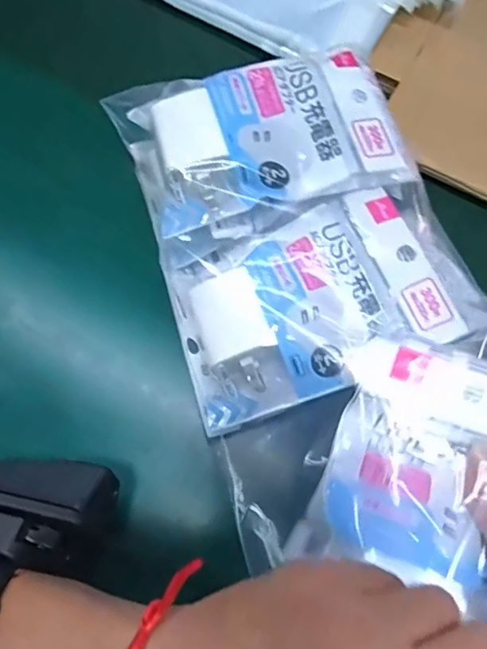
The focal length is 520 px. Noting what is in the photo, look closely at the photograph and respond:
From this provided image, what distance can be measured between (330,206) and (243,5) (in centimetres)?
18.0

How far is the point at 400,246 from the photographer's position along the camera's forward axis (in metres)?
0.27

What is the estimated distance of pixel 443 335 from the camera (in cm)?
25.2

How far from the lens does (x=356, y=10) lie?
352 mm

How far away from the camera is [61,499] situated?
202 mm

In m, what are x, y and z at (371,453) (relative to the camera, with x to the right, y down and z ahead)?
(0.055, 0.056, 0.223)

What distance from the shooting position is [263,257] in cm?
28.1

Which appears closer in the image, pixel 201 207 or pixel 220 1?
pixel 201 207

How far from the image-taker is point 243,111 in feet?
0.91

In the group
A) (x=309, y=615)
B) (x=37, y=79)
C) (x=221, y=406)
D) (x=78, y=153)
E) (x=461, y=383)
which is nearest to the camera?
(x=309, y=615)

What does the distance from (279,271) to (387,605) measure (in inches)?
6.48

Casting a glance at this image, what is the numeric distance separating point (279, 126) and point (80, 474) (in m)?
0.20

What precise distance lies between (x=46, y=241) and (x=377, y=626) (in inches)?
26.77

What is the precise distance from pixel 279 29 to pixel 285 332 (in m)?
0.22

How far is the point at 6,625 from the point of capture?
0.18 meters

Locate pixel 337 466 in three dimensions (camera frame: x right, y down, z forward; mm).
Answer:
(41, 61, 222)

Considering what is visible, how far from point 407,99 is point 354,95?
0.483 ft

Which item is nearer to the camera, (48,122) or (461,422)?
(461,422)

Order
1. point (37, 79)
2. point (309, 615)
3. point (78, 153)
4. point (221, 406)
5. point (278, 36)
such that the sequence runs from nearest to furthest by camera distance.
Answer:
point (309, 615) < point (221, 406) < point (278, 36) < point (37, 79) < point (78, 153)

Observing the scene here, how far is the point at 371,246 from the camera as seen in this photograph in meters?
0.27

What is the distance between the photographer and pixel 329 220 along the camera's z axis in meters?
0.28

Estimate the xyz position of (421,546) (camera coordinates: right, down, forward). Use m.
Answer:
(0.074, 0.092, 0.214)

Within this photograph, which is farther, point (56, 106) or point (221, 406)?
point (56, 106)
